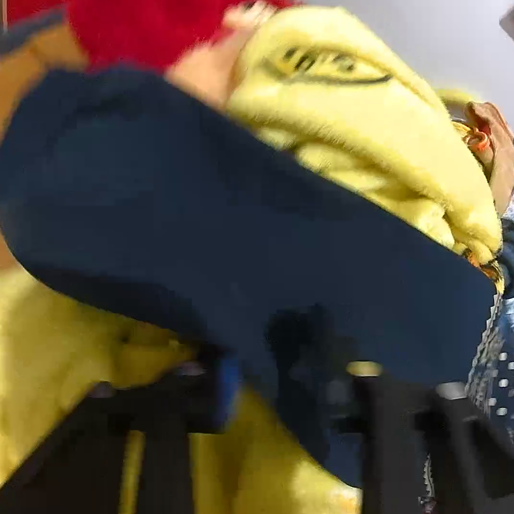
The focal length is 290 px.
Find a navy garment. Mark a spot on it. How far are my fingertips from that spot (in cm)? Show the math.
Where the fingertips would meet: pixel (274, 316), depth ≈ 13.1 cm
Navy garment: pixel (136, 201), depth ≈ 10.1 cm
Forward = object depth − fingertip depth = 10.1 − 13.1 = -3.0 cm
Right of the fingertips ≈ -5.2 cm
Down from the fingertips ≈ -4.9 cm
Distance = √(forward² + right² + down²) = √((-3.0)² + (-5.2)² + (-4.9)²) = 7.7 cm
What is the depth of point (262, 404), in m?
0.101
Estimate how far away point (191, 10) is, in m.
0.143
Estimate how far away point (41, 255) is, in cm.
8.4
